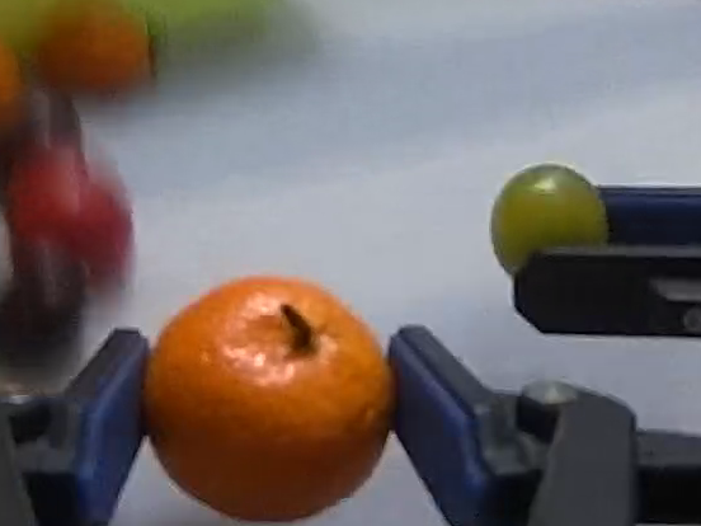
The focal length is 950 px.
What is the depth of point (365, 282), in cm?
24.6
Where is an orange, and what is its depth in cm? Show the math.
Position in the image: (271, 384)
Edge pixels: (145, 392), (392, 407)
Span in pixels = √((392 - 145)² + (407 - 392)²) = 247 px
Real span ≈ 3.6 cm
Depth = focal length × real span / span in pixels = 950 × 3.6 / 247 = 13.8 cm
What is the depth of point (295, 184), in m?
0.279
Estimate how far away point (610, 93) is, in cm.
37.7
